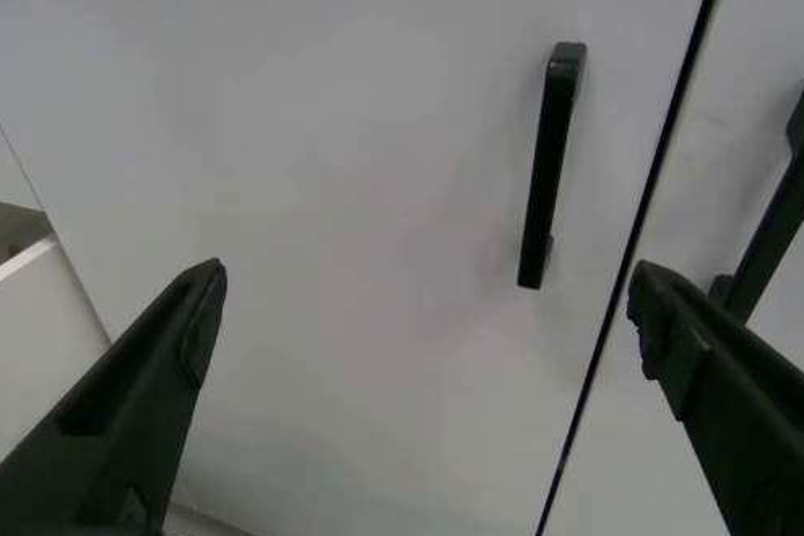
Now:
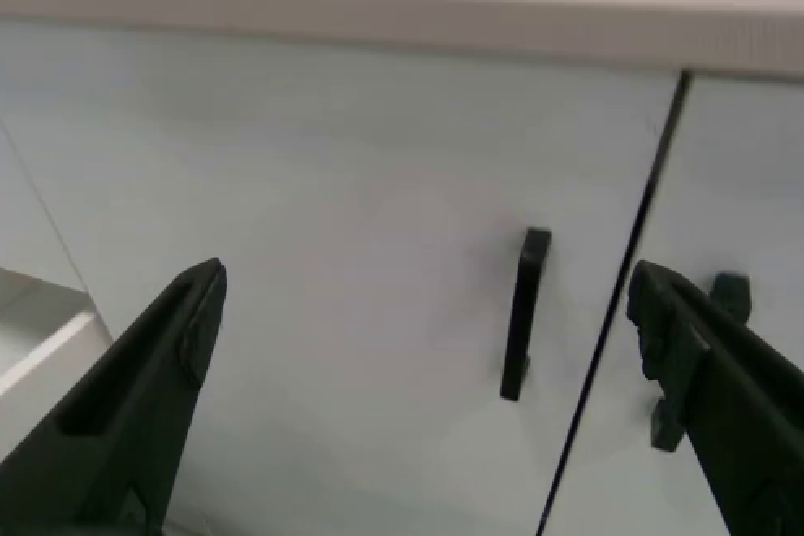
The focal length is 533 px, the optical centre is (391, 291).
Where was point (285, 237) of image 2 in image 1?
[259, 101]
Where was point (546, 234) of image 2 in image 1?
[580, 47]
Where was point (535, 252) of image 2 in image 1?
[566, 63]
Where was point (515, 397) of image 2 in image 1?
[536, 286]
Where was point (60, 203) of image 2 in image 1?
[5, 90]
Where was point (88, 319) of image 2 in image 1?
[48, 247]
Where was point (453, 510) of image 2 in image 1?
[459, 453]
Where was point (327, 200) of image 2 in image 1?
[308, 38]
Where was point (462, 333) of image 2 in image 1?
[471, 211]
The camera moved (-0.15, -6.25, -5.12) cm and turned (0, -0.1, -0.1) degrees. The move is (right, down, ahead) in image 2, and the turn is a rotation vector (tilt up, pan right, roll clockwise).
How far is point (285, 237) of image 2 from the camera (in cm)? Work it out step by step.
In image 1: (259, 101)
Lens distortion: small
Without the rotation = (259, 101) rotated by (0, 0.1, 0.1) degrees = (260, 101)
Parallax in y = 101 - 237 = -136 px
Pixels from centre = 101 - 291 = -190 px
Depth = (focal length * move down - pixels from centre * move ahead) / parallax = (533 * (-6.25) - (-190) * (-5.12)) / (-136) = (-3331.25 - 972.8) / (-136) = -4304.05 / (-136) = 31.6 cm
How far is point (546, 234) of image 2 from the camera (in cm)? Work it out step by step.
In image 1: (580, 47)
Lens distortion: small
Without the rotation = (580, 47) rotated by (0, 0.1, 0.1) degrees = (581, 47)
Parallax in y = 47 - 234 = -187 px
Pixels from centre = 47 - 291 = -244 px
Depth = (focal length * move down - pixels from centre * move ahead) / parallax = (533 * (-6.25) - (-244) * (-5.12)) / (-187) = (-3331.25 - 1249.28) / (-187) = -4580.53 / (-187) = 24.5 cm
